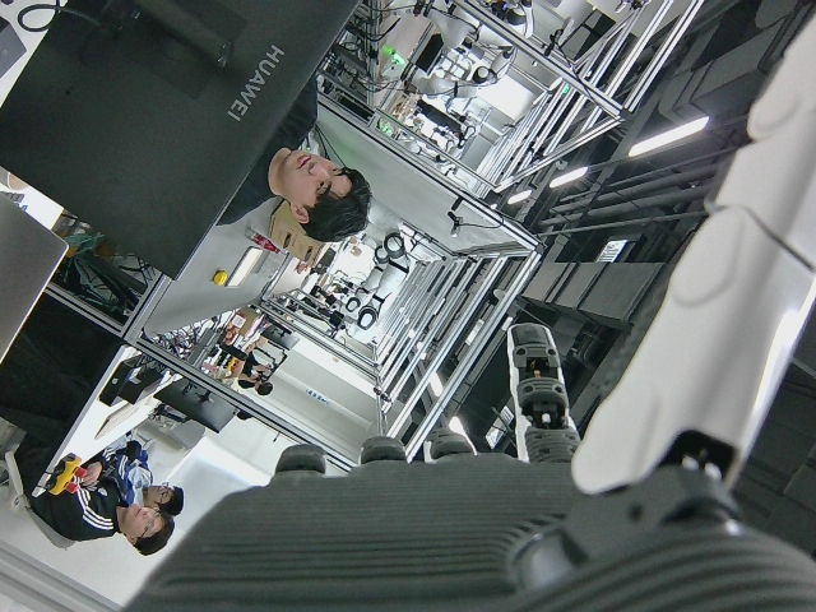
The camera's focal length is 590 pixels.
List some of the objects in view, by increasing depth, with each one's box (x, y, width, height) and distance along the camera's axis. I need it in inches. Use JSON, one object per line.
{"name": "black computer monitor", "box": [0, 0, 357, 278], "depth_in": 29.4}
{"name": "silver laptop", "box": [0, 194, 68, 168], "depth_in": 34.8}

